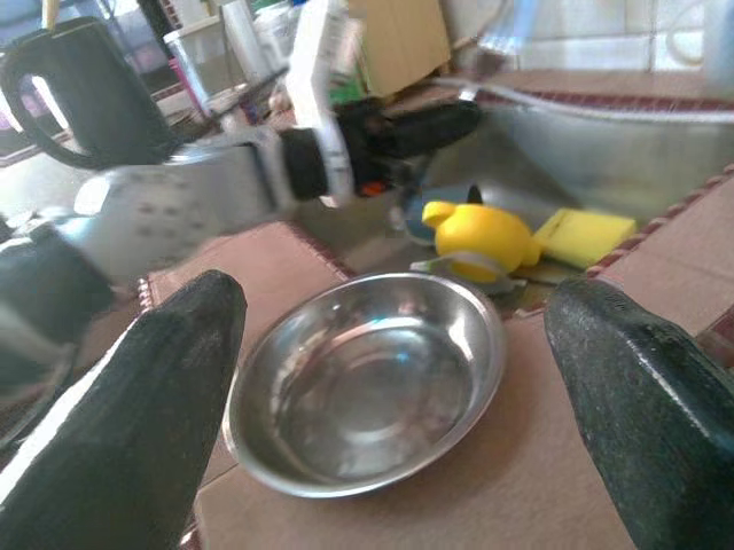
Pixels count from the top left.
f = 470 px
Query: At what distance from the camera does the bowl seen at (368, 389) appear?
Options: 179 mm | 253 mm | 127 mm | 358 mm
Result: 253 mm
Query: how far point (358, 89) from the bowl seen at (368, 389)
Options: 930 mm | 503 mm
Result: 503 mm
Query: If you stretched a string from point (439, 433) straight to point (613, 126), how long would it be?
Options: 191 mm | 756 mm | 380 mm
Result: 380 mm
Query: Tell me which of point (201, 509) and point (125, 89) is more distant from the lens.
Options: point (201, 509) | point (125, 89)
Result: point (125, 89)
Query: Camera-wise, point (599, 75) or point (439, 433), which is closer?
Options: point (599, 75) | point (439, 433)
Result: point (439, 433)
